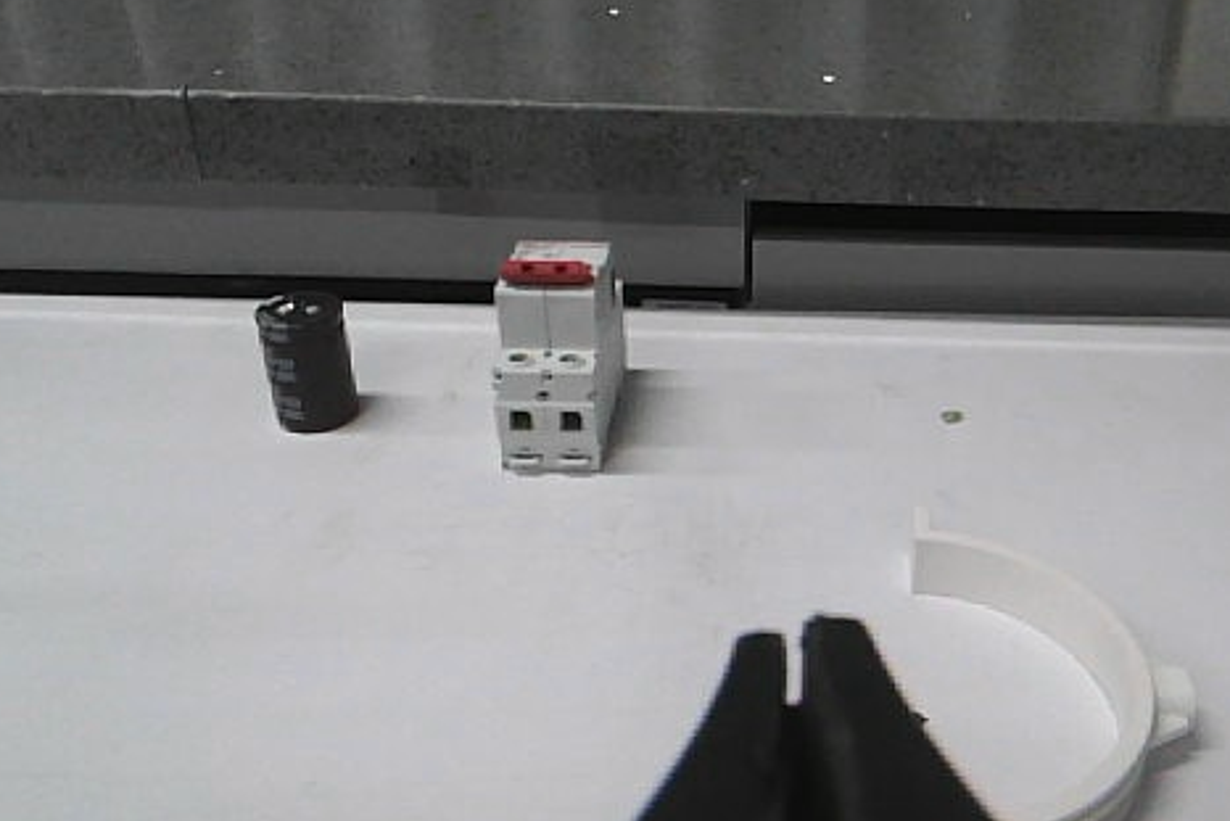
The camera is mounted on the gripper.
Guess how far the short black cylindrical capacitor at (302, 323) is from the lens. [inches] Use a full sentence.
Along the camera's viewing axis, the short black cylindrical capacitor at (302, 323) is 18.5 in out.
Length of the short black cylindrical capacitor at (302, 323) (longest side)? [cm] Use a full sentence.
Measured end to end, the short black cylindrical capacitor at (302, 323) is approximately 5.3 cm.
